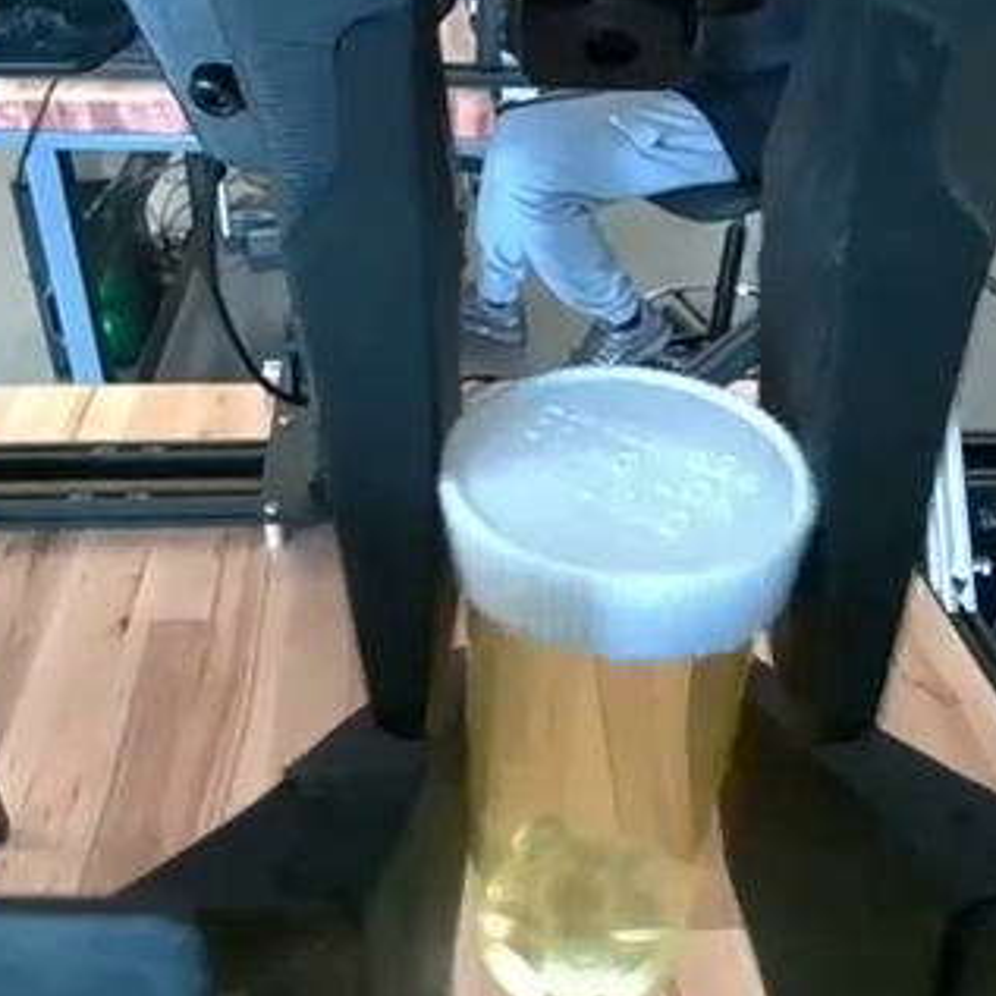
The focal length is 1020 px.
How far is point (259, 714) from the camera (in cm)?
53.4
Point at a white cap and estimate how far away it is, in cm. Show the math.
Location: (626, 516)
Edges: (444, 513), (812, 513)
Apparent span = 812 - 444 = 368 px
Real span ~ 2.8 cm
Depth = focal length * real span / apparent span = 1020 * 2.8 / 368 = 7.8 cm
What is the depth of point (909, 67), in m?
0.077
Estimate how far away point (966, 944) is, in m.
0.058
